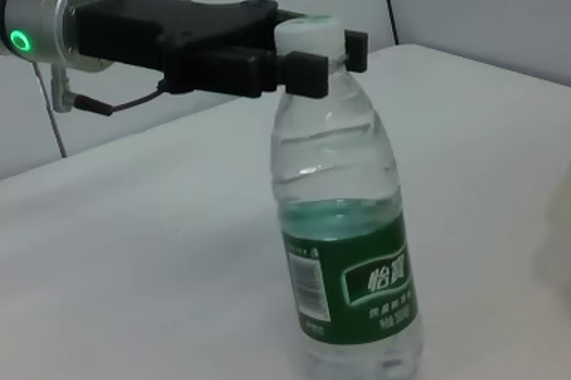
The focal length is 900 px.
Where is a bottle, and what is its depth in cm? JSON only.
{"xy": [336, 185], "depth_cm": 40.5}
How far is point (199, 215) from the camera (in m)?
0.706
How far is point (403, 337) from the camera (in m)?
0.426
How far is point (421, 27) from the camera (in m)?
0.999
